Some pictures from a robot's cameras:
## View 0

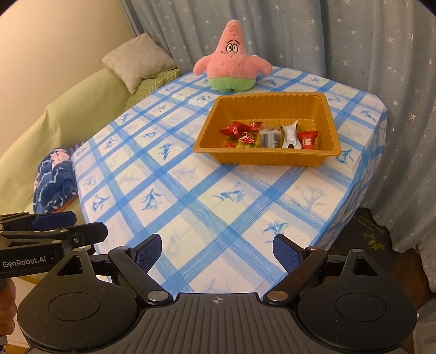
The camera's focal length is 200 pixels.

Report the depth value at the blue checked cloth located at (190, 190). roughly 405 millimetres
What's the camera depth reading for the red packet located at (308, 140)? roughly 371 millimetres
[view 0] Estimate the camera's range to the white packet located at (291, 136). roughly 398 millimetres
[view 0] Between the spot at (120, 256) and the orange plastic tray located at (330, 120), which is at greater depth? the orange plastic tray located at (330, 120)
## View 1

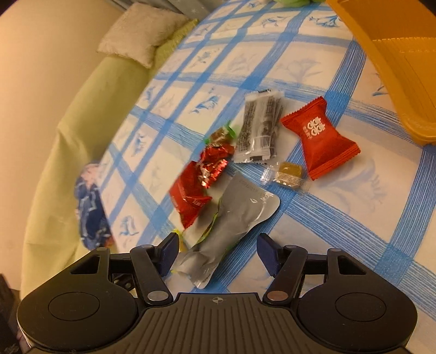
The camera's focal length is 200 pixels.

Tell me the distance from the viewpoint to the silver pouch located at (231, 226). roughly 178 millimetres
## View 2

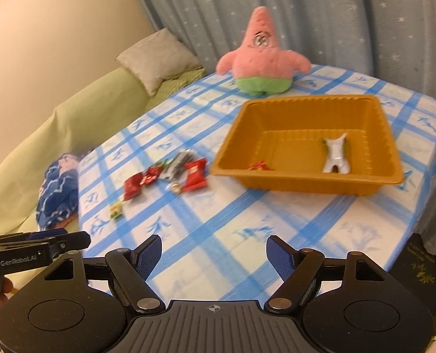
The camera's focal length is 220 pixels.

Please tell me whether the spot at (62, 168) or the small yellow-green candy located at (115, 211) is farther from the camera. the spot at (62, 168)
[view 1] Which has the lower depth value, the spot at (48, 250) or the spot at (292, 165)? the spot at (292, 165)
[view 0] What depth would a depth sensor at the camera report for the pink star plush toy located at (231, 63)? roughly 526 millimetres
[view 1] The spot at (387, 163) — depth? roughly 123 millimetres
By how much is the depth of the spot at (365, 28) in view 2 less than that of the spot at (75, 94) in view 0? 679 millimetres
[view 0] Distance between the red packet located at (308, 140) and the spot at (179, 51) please roughly 1294 millimetres
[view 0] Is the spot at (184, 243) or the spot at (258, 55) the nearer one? the spot at (184, 243)
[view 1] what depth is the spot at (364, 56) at roughly 155 millimetres
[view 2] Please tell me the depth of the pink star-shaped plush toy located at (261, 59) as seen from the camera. roughly 490 millimetres
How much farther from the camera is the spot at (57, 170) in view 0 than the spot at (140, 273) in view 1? 852 millimetres
